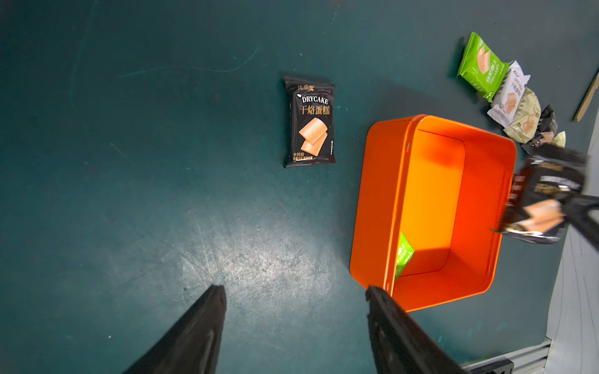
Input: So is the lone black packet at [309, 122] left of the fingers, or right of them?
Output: right
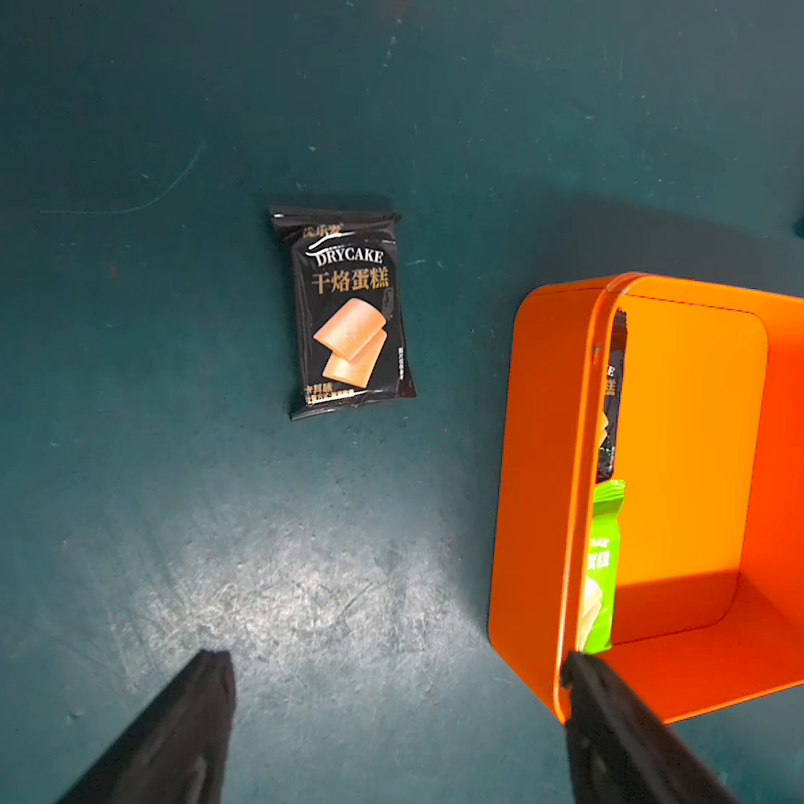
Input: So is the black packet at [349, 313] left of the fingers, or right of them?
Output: left
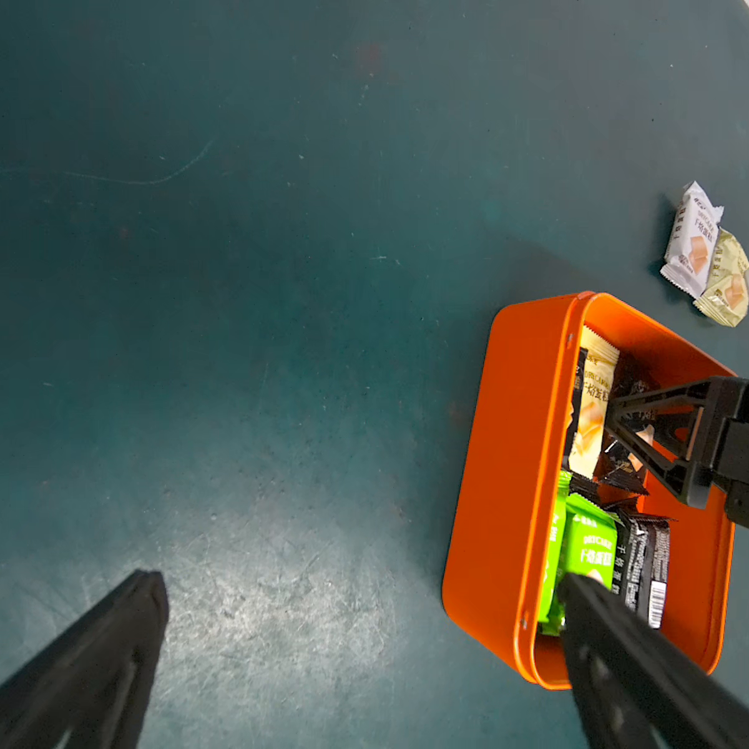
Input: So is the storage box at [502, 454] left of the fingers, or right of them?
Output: right
